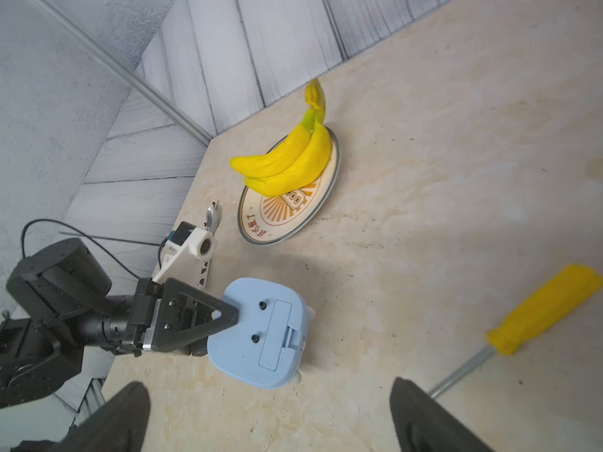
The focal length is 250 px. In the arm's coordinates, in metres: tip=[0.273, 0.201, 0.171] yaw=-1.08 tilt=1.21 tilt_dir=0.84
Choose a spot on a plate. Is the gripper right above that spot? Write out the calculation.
Plate: pixel (272, 219)
Spot straight below the gripper: (415, 409)
Offset right in the image ≈ -0.134 m
Offset up in the image ≈ 0.239 m
Image right, in the arm's axes = (cos(yaw), sin(yaw)) = (cos(-1.08), sin(-1.08)) = (0.471, -0.882)
Image up, in the arm's axes = (-sin(yaw), cos(yaw)) = (0.882, 0.471)
Move = offset right · image right + offset up · image up = -0.134 · (0.471, -0.882) + 0.239 · (0.882, 0.471) = (0.148, 0.231) m
Target = tip + move = (0.273, 0.201) + (0.148, 0.231) = (0.421, 0.432) m
Distance to move = √(0.148² + 0.231²) = 0.274 m
Lined up (within 0.02 m)? 0.274 ≥ 0.02, so no
